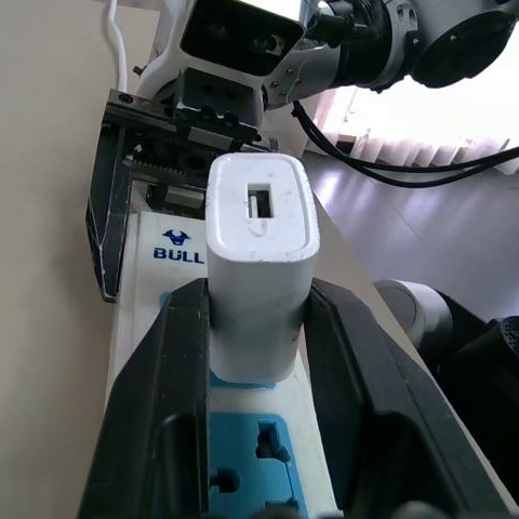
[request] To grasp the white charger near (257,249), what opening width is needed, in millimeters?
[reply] about 22 mm
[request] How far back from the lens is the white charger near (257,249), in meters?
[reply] about 0.084 m
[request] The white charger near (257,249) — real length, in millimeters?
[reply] about 58 mm
